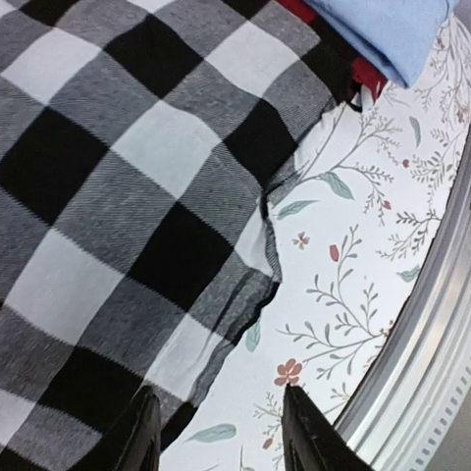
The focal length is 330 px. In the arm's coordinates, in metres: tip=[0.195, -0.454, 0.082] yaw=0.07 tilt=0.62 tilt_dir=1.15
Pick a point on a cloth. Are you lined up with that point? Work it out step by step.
Cloth: at (102, 144)
Spot straight below the gripper: (178, 347)
Error right in the image: about -0.038 m
Error up in the image: about 0.091 m
Image right, in the arm's axes = (cos(yaw), sin(yaw)) = (cos(0.07), sin(0.07)) = (0.998, 0.070)
Image up, in the arm's axes = (-sin(yaw), cos(yaw)) = (-0.070, 0.998)
Move = error right * image right + error up * image up = -0.038 * (0.998, 0.070) + 0.091 * (-0.070, 0.998) = (-0.044, 0.088) m
Target = tip + move = (0.195, -0.454) + (-0.044, 0.088) = (0.151, -0.366) m
Length of the move = sqrt((-0.044)^2 + 0.088^2) = 0.098 m
Lined up (within 0.02 m)? 0.098 >= 0.02, so no
